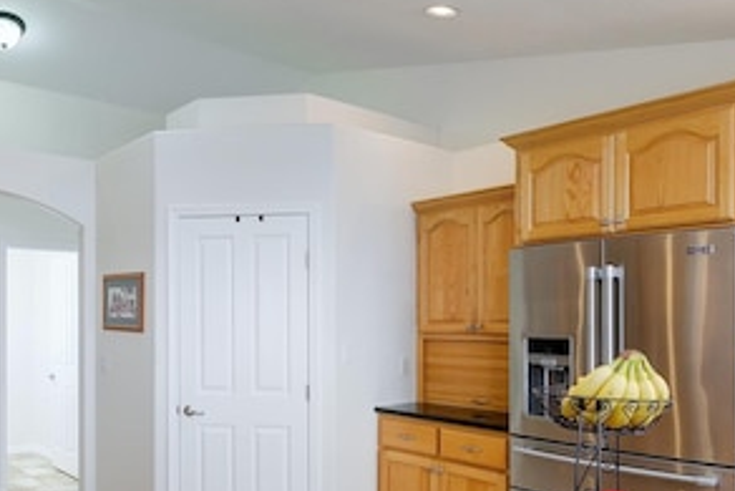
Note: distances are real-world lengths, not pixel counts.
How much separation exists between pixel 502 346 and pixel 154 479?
211 cm

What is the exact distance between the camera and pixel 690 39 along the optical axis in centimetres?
397

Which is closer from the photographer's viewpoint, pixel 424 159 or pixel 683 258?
pixel 683 258

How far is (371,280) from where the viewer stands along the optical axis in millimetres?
4176

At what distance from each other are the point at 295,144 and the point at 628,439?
221 centimetres

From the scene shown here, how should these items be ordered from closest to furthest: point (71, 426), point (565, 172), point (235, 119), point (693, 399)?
1. point (693, 399)
2. point (565, 172)
3. point (235, 119)
4. point (71, 426)

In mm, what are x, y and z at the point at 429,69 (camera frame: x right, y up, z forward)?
(333, 1069, 4800)

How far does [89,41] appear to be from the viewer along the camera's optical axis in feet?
15.1

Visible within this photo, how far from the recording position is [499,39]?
4122 mm

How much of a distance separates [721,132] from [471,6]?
125cm

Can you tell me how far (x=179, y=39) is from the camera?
470 cm

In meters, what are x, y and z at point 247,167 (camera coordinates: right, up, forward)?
(-0.69, 0.42, 4.03)

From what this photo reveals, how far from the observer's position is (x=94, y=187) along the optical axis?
4.58m

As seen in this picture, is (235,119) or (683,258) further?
(235,119)

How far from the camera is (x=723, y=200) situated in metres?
3.04

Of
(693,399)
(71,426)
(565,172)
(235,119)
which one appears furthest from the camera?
(71,426)

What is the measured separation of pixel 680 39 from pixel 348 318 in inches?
83.3

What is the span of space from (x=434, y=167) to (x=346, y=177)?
75cm

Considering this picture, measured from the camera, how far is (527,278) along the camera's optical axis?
11.5 ft

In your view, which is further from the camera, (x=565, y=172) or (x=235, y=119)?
(x=235, y=119)

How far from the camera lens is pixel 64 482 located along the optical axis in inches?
224

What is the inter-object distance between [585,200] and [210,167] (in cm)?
194

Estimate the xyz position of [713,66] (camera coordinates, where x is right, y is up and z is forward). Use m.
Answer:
(1.62, 0.83, 3.98)
